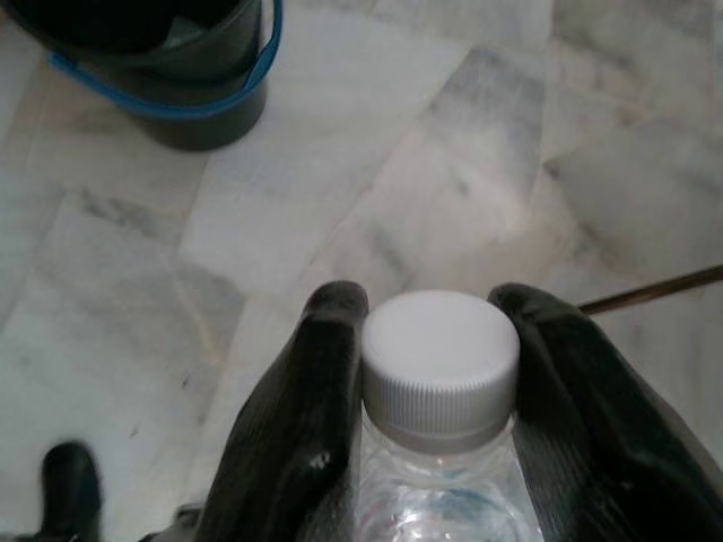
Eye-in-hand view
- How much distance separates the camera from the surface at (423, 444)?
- 3 inches
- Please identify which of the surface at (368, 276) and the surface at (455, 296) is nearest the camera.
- the surface at (455, 296)
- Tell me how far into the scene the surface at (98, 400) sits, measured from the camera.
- 26 inches
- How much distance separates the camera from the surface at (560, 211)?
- 32 inches
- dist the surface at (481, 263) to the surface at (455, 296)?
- 28 inches
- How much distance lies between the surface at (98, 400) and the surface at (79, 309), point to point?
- 5 inches
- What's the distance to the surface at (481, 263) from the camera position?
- 30 inches
